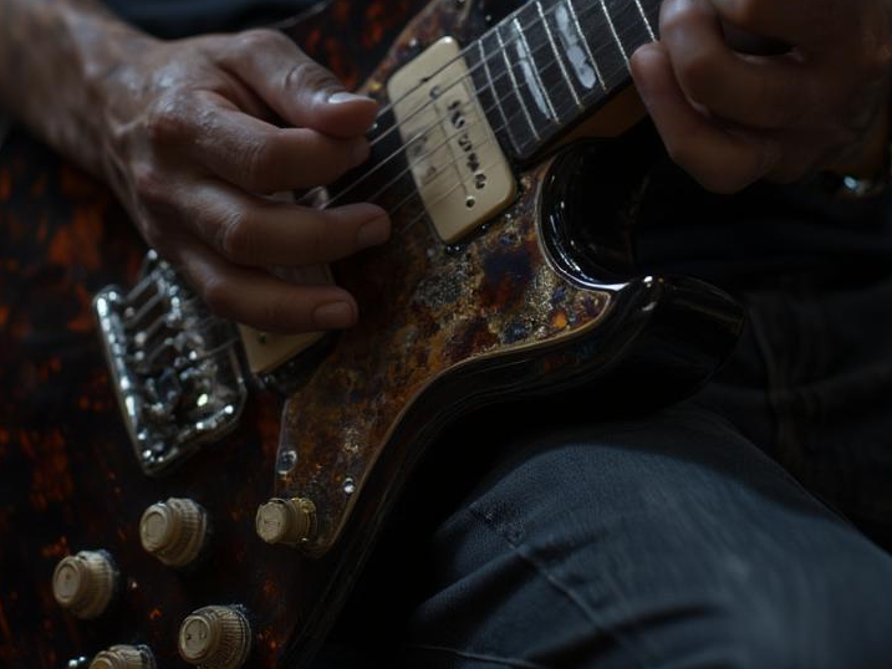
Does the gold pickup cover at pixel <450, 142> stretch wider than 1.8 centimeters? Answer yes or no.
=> yes
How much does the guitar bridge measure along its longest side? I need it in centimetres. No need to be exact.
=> It comes to about 9 centimeters.
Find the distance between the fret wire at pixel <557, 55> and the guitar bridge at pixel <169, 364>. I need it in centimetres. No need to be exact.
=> Around 24 centimeters.
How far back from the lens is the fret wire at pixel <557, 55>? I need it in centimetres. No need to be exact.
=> It's about 86 centimeters away.
